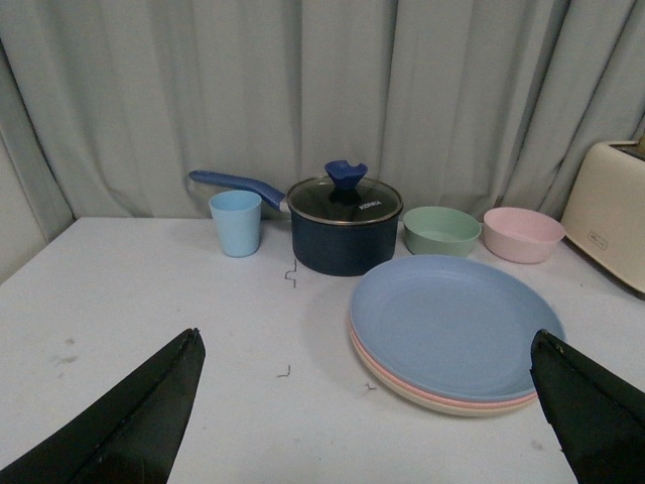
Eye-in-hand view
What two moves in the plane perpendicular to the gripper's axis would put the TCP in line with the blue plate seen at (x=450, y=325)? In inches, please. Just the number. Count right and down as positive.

[5.6, 9.6]

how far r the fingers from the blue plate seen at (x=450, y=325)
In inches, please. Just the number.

15.8

